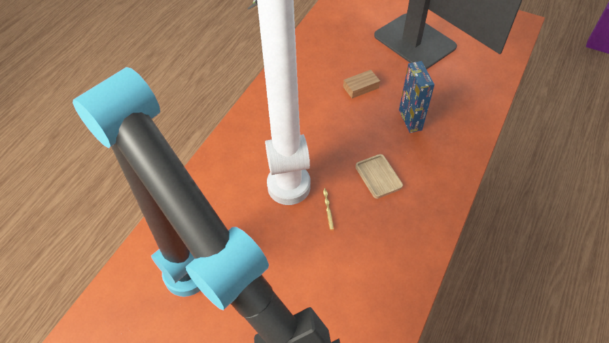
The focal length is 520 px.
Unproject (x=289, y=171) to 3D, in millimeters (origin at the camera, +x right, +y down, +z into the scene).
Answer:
(-35, 1, 1203)

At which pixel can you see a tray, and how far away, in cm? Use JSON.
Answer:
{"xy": [378, 176], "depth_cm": 133.7}

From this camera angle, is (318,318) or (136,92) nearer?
(136,92)

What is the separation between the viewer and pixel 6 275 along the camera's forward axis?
1.989m

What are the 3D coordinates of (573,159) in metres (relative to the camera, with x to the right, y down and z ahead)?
(1.177, -0.052, 2.291)

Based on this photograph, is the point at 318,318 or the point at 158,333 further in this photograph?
the point at 158,333

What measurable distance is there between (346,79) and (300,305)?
2.221 ft

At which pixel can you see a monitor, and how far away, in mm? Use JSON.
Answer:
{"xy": [461, 13], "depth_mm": 1431}

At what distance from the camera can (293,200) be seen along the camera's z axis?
1.274 m

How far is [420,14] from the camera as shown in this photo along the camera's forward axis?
4.969 ft

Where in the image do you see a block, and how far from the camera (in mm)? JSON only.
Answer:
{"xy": [361, 84], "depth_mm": 1493}

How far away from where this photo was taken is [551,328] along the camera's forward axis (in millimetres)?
1857

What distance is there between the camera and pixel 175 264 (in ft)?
3.485

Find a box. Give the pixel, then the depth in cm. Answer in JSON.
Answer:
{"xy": [416, 96], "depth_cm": 132.3}

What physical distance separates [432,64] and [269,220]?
708 mm

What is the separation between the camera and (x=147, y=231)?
4.108 ft

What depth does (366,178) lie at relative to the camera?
133.3 cm

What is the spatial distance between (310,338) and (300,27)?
116.3 cm

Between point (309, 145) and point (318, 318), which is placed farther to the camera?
point (309, 145)

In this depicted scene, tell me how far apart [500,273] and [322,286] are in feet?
3.542

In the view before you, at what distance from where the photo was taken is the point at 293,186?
1.267m
